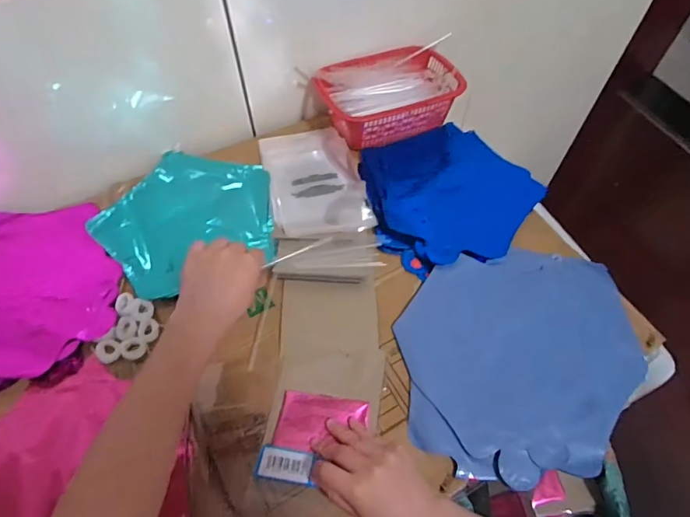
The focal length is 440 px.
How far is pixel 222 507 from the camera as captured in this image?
43.2 cm

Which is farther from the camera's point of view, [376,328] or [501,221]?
[501,221]

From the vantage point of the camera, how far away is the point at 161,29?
1.987 feet

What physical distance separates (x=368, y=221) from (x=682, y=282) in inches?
67.66

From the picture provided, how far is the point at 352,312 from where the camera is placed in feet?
1.73

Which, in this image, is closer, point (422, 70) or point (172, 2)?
point (172, 2)

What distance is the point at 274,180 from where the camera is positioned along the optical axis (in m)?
0.64

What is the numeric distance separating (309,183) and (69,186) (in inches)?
14.39

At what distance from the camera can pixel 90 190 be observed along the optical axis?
0.71 m

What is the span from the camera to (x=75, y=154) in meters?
0.67

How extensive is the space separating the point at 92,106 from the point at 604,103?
86.84 inches

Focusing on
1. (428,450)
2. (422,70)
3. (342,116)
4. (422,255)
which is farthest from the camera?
(422,70)

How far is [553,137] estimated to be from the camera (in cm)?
134.7

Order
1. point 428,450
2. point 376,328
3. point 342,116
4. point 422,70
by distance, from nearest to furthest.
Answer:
point 428,450
point 376,328
point 342,116
point 422,70

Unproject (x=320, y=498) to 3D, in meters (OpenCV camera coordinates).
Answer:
(-0.023, 0.238, 0.429)

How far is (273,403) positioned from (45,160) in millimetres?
483

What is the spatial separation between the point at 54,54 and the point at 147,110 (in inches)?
4.98

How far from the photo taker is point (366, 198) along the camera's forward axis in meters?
0.63

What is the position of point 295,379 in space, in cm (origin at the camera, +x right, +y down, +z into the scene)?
(-5.4, 13.6, 48.9)

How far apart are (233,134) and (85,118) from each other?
20.4 cm

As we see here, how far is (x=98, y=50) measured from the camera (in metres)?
0.60

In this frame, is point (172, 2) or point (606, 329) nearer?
point (606, 329)

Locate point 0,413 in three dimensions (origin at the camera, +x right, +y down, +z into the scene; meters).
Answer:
(-0.356, 0.161, 0.470)
